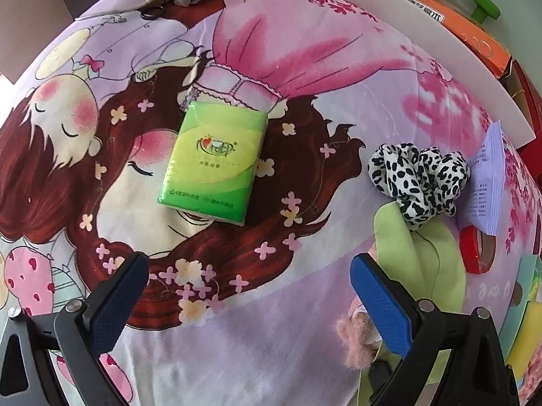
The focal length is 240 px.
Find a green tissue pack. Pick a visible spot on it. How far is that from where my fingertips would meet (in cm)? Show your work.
Where the fingertips would meet: at (247, 249), depth ≈ 13.1 cm
Green tissue pack: at (208, 177), depth ≈ 12.1 cm
Forward = object depth − fingertip depth = 12.1 − 13.1 = -1.0 cm
Right of the fingertips ≈ -1.9 cm
Down from the fingertips ≈ -3.9 cm
Total distance = √(forward² + right² + down²) = √((-1.0)² + (-1.9)² + (-3.9)²) = 4.5 cm
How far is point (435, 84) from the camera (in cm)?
18.2
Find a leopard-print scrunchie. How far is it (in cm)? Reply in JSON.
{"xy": [425, 181], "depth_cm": 12.5}
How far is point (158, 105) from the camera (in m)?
0.15
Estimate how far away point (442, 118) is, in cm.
17.0
